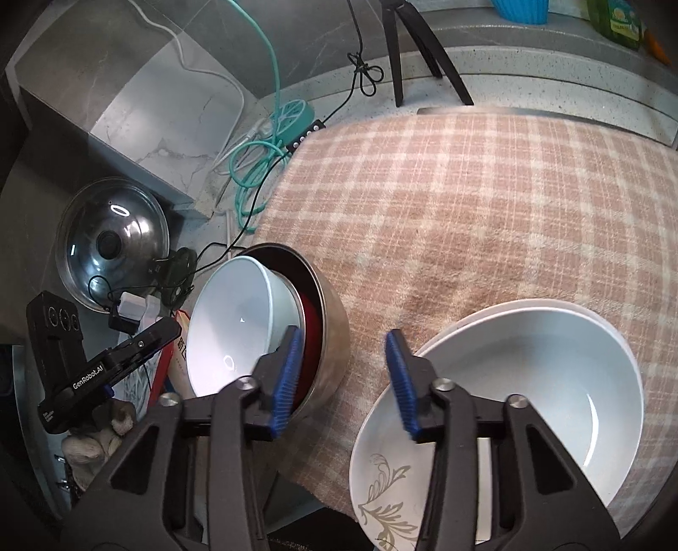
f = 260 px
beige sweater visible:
No.
leaf-patterned plate (x, y):
(382, 488)
